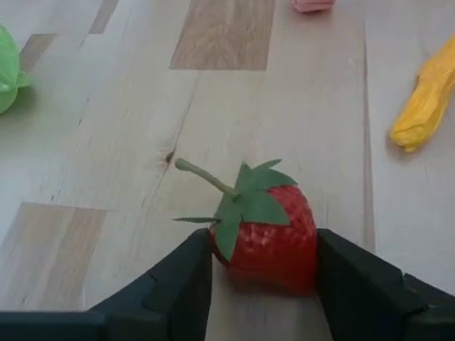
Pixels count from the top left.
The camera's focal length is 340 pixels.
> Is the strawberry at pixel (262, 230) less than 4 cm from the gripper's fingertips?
Yes
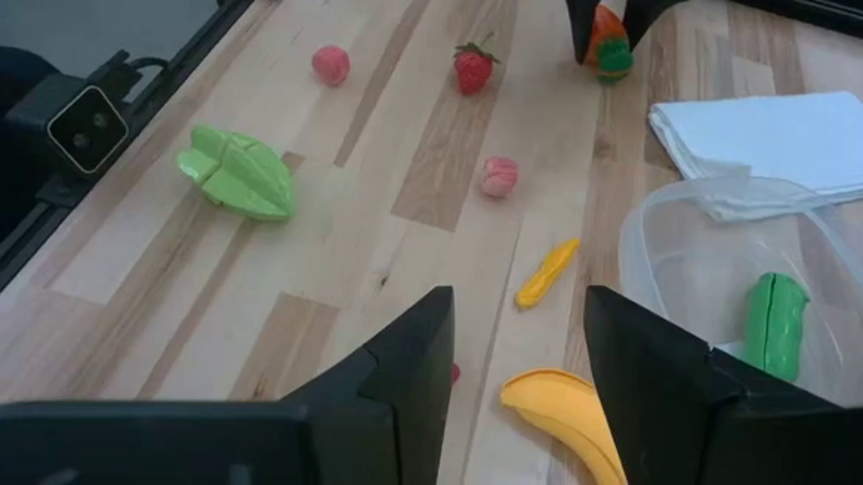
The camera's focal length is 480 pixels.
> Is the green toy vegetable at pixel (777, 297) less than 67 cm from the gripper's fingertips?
Yes
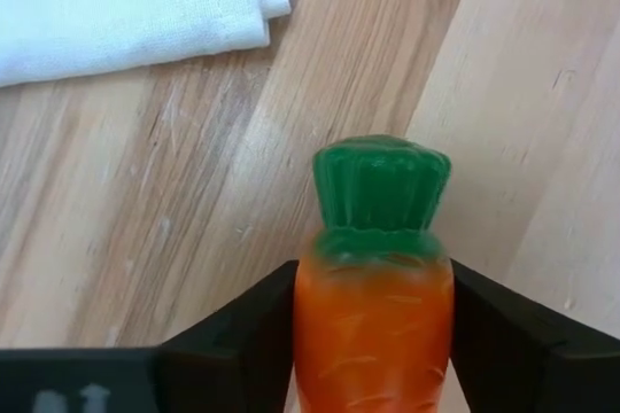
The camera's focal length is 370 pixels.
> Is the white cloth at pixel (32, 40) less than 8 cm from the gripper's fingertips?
No
